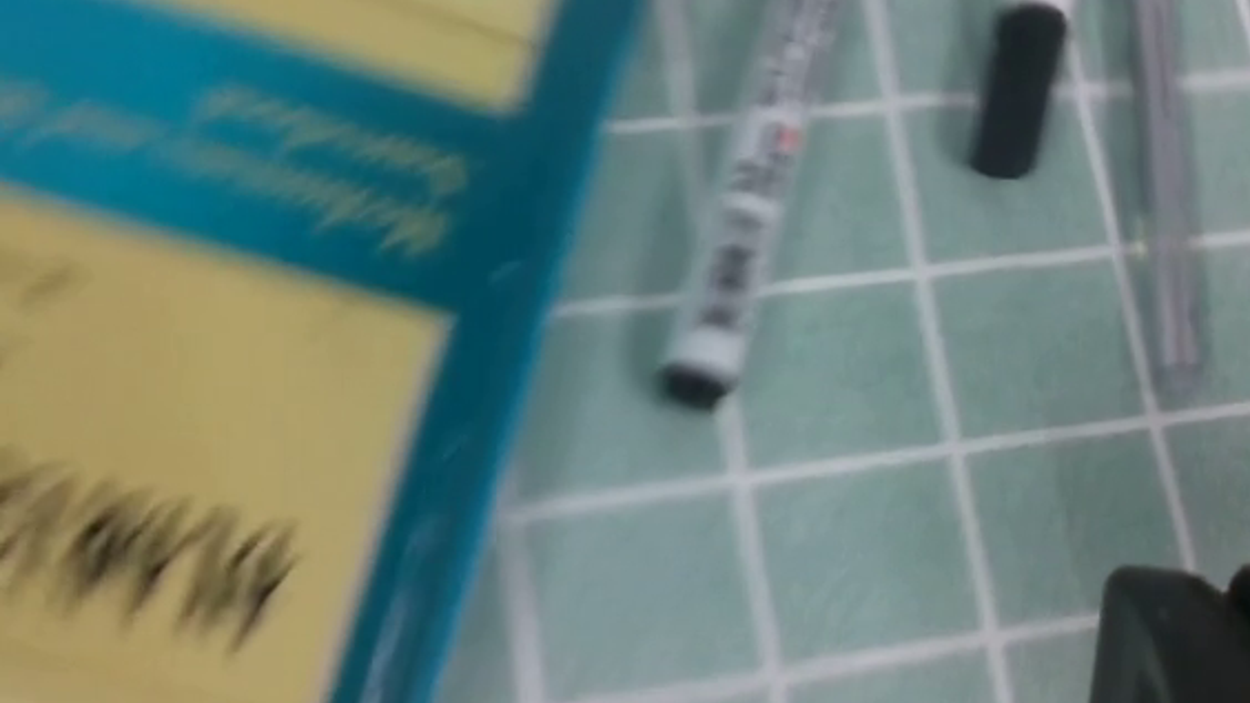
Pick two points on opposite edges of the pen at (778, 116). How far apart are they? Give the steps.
Physical span ≈ 1.3 cm
Edge pixels: (746, 107), (805, 125)
Apparent span = sqrt((805 - 746)^2 + (125 - 107)^2) = 62 px
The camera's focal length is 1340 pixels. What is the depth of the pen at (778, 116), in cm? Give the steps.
Depth = focal length * physical span / apparent span = 1340 * 1.3 / 62 = 28.1 cm
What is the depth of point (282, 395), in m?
0.236
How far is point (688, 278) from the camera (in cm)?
27.4
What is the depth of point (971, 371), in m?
0.284
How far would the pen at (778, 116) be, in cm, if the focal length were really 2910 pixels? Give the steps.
Depth = focal length * physical span / apparent span = 2910 * 1.3 / 62 = 61.0 cm
